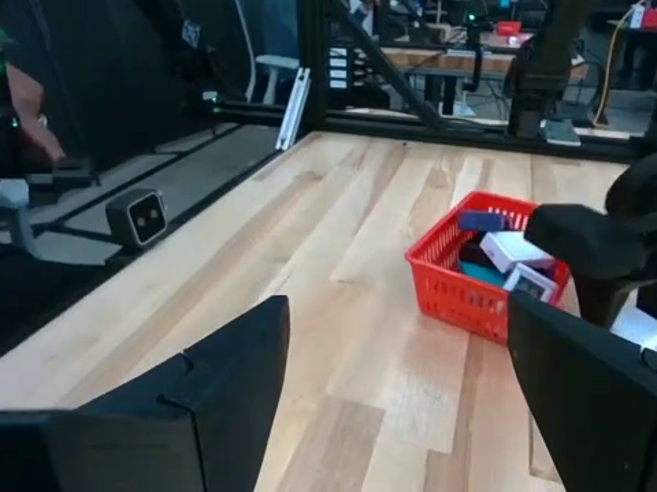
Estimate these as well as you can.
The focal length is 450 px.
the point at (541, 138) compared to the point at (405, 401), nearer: The point at (405, 401)
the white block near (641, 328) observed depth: 29.6 cm
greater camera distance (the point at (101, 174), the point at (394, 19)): The point at (101, 174)
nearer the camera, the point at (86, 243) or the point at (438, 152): The point at (438, 152)
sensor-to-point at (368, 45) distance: 69.5 cm
